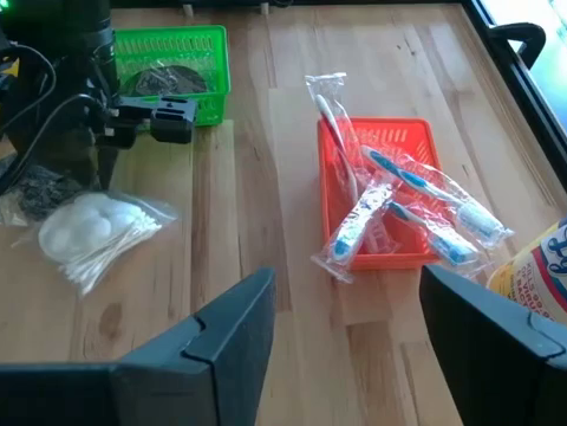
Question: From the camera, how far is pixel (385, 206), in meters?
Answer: 0.338 meters.

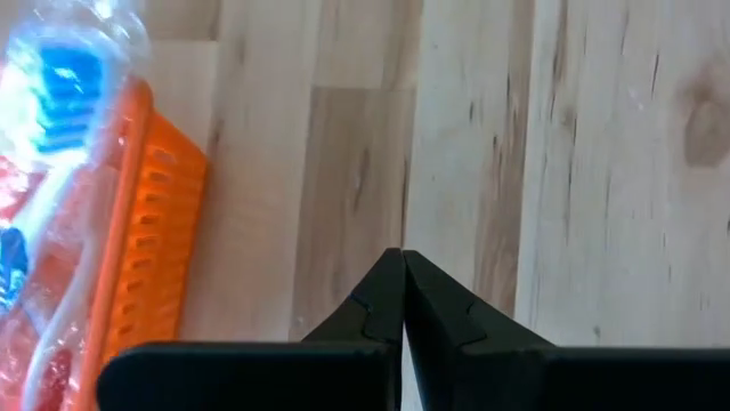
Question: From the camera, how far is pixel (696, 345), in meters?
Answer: 0.133 meters.

